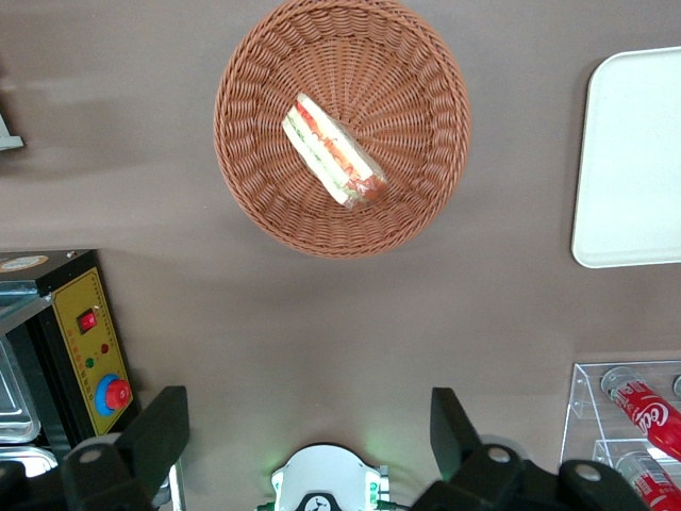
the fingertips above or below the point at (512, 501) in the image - above
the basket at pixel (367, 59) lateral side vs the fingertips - right
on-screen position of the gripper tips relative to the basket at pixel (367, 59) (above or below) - below
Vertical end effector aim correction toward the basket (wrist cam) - up
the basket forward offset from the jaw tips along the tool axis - 0.36 m
